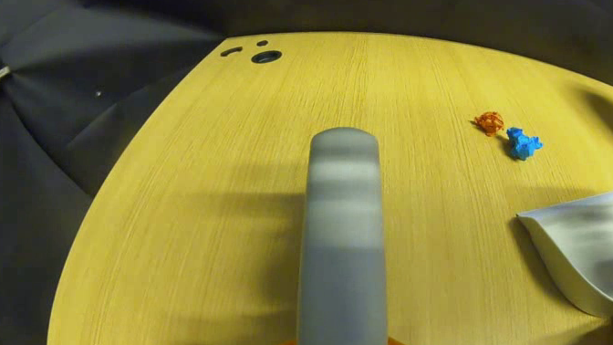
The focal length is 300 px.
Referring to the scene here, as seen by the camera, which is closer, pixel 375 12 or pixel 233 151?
pixel 233 151

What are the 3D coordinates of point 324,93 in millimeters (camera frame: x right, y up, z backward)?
(22, 123, -385)

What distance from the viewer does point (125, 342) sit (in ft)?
0.594

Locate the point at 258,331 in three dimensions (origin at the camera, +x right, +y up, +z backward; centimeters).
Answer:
(-4.0, -13.3, -18.7)

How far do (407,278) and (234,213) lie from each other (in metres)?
0.167

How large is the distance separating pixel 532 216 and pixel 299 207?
0.222 m

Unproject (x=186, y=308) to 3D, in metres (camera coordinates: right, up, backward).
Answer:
(-0.104, -0.123, -0.205)

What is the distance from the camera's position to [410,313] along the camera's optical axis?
7.26 inches

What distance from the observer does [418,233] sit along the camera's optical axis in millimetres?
232

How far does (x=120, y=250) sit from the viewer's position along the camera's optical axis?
24.9 cm

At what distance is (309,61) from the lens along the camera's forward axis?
0.458 m

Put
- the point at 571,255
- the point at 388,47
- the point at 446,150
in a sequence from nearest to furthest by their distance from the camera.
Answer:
the point at 571,255 < the point at 446,150 < the point at 388,47

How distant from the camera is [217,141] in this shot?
0.341 meters

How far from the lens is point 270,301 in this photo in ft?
0.669

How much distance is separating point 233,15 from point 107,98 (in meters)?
0.316

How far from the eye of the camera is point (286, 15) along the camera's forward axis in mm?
505

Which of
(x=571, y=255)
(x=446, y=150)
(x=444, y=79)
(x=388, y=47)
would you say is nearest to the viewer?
(x=571, y=255)

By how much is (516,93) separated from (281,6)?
1.492 ft

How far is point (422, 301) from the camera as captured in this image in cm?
18.9

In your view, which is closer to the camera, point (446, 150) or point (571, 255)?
point (571, 255)

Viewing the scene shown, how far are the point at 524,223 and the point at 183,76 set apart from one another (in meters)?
0.678

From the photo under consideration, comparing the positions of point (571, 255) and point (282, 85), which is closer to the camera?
point (571, 255)

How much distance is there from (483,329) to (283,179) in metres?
0.239
